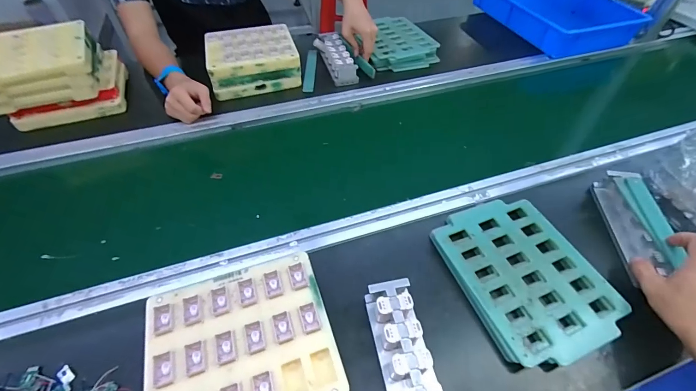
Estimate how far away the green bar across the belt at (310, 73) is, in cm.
81.0
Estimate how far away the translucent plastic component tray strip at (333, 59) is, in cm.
81.3
